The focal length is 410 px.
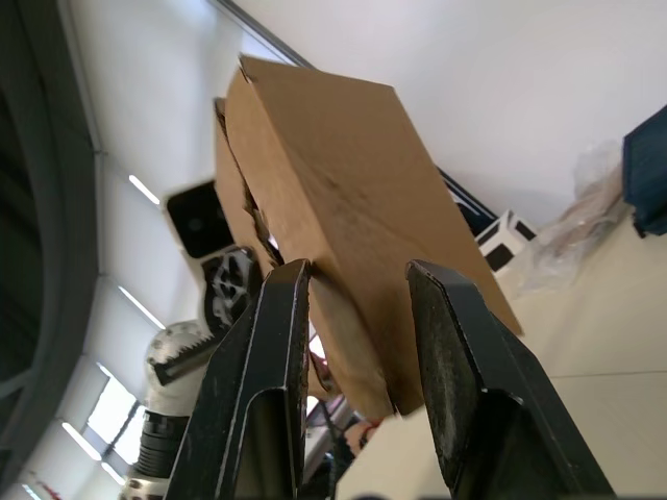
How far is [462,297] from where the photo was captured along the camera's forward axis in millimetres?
73

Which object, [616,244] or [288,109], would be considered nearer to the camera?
[288,109]

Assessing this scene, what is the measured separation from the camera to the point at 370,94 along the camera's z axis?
14.8 cm

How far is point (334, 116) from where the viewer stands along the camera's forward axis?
126 millimetres

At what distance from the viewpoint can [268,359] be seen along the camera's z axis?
63 mm

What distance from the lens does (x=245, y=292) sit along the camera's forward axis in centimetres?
20.0

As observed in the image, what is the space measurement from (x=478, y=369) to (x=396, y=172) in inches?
3.29

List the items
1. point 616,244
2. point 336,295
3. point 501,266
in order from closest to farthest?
1. point 336,295
2. point 616,244
3. point 501,266

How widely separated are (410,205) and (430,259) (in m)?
0.02

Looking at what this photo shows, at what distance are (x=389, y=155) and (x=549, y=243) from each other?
1.762 feet

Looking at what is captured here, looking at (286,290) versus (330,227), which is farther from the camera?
(330,227)

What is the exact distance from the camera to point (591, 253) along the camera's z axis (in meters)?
0.54

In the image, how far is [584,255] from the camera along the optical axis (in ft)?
1.78

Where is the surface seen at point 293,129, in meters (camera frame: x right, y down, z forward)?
(-0.012, -0.032, 0.113)

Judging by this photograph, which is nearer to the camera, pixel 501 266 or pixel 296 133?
pixel 296 133

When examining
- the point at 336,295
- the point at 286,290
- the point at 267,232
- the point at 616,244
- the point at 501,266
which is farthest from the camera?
the point at 501,266

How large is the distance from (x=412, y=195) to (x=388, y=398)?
6.5 centimetres

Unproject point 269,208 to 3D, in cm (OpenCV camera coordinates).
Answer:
(-2.1, -1.2, 13.0)

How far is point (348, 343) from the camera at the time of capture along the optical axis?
0.11 m

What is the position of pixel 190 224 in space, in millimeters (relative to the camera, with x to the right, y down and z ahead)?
(-82, -12, 232)

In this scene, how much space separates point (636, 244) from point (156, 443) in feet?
1.74

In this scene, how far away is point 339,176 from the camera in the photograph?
116 mm

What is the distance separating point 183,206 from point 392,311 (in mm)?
169
